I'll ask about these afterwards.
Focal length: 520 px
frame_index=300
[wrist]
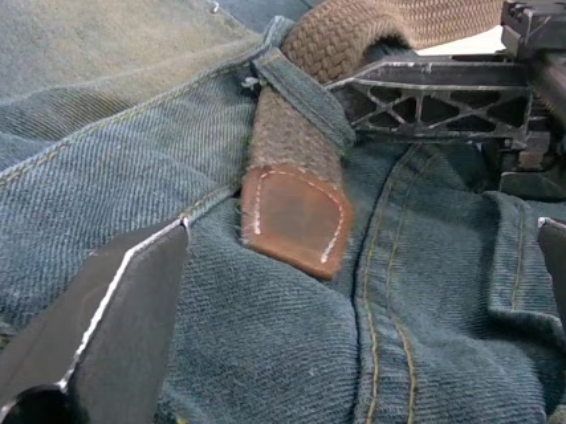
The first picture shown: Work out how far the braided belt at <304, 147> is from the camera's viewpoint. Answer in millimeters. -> 163
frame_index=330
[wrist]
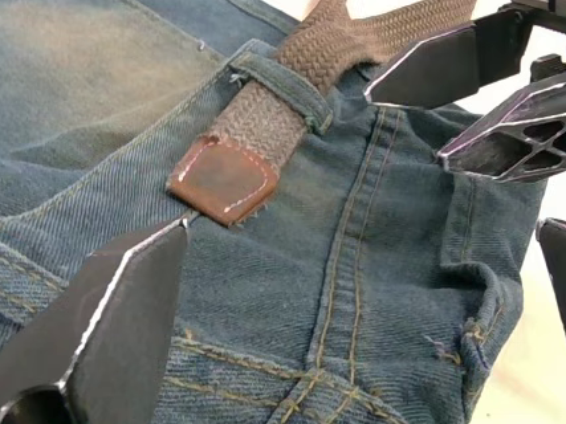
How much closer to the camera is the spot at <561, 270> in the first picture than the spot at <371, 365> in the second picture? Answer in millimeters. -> 45
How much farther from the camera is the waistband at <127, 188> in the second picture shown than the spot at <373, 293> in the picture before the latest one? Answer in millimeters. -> 46
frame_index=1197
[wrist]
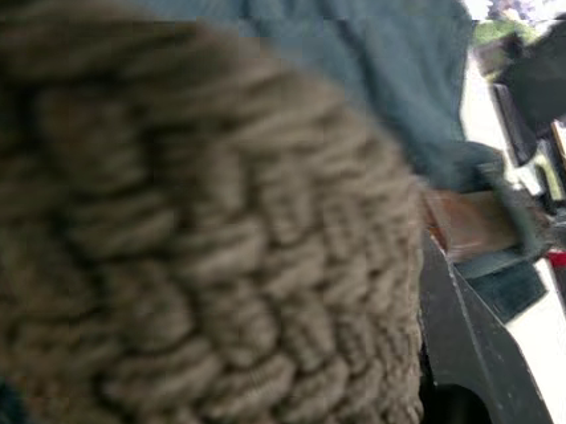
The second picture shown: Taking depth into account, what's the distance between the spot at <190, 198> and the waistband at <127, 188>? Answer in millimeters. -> 23
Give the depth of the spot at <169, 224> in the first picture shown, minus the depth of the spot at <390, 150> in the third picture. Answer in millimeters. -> 37
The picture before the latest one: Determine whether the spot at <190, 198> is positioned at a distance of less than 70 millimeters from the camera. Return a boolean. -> False
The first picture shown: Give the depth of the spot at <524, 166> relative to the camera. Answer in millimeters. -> 175
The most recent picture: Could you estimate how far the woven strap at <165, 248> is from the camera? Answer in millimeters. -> 48
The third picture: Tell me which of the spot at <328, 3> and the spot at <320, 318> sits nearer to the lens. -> spot at <320, 318>
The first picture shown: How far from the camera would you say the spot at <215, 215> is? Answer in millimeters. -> 137
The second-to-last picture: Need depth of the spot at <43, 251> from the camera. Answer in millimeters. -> 149
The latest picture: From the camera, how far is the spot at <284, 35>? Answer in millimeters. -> 239
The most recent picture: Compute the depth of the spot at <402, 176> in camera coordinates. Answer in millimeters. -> 57
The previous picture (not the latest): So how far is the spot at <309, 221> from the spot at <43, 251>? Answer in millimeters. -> 88
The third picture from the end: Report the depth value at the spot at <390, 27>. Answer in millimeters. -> 216
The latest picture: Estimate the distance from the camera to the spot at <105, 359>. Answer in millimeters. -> 52
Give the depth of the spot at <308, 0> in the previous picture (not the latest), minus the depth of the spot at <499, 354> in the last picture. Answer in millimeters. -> 309
